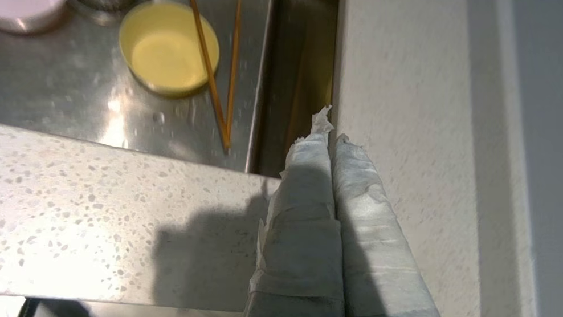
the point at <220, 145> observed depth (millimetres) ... 497
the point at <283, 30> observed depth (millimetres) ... 555
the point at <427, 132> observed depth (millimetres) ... 350
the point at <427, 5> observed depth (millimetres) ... 398
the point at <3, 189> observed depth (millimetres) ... 221
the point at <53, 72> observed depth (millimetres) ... 453
